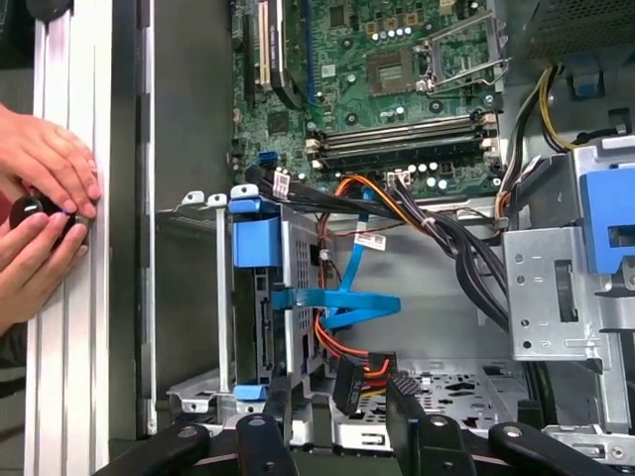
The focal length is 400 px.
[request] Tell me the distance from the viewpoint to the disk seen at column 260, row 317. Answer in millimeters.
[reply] 227 millimeters
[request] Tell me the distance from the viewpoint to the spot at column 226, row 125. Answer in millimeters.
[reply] 382 millimeters
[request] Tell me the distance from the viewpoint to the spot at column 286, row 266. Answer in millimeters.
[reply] 232 millimeters
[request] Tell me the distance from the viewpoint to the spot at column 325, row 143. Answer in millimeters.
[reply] 360 millimeters
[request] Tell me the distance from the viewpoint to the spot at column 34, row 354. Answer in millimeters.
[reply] 463 millimeters
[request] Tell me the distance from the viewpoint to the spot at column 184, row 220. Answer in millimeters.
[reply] 289 millimeters
